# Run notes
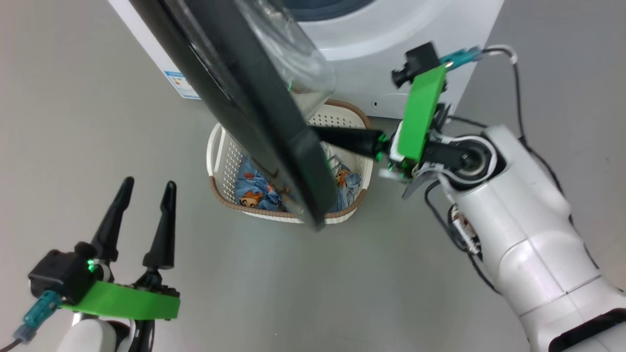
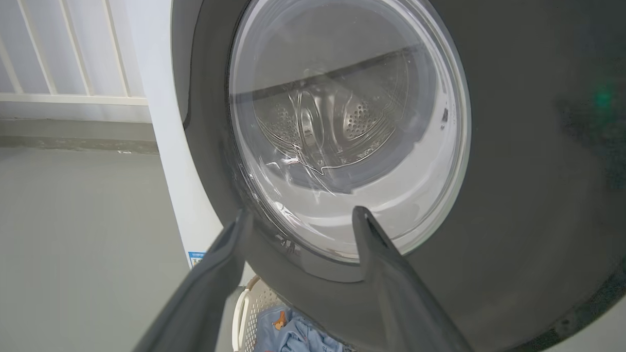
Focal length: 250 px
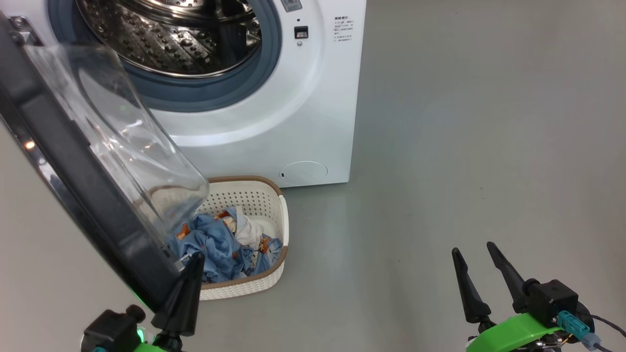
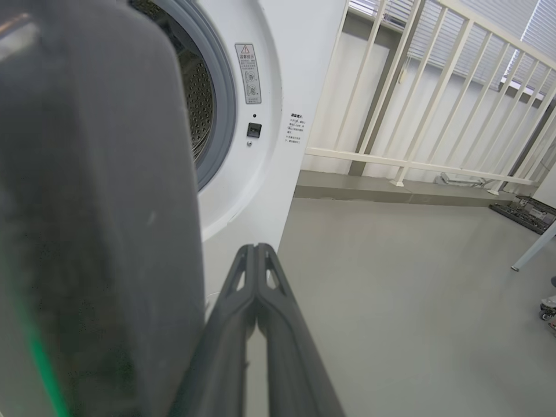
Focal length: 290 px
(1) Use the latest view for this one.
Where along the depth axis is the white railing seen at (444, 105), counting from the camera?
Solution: About 162.3 cm.
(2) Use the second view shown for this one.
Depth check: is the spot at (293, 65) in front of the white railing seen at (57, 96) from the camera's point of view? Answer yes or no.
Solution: Yes.
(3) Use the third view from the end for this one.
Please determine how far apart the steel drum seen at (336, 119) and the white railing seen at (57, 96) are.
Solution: About 143.1 cm.
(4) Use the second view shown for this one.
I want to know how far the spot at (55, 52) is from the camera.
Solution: About 101.7 cm.
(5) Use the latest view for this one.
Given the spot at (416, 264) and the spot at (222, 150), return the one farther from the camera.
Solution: The spot at (416, 264).
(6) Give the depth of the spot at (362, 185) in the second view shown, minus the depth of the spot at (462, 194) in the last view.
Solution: -144.9 cm.
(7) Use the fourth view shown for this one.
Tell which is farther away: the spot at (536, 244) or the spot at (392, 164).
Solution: The spot at (392, 164).
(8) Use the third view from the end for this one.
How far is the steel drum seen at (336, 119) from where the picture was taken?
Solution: About 44.8 cm.
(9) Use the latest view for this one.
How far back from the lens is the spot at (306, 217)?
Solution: About 129.7 cm.
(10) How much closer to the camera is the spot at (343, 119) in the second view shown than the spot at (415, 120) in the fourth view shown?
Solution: 117.3 cm.
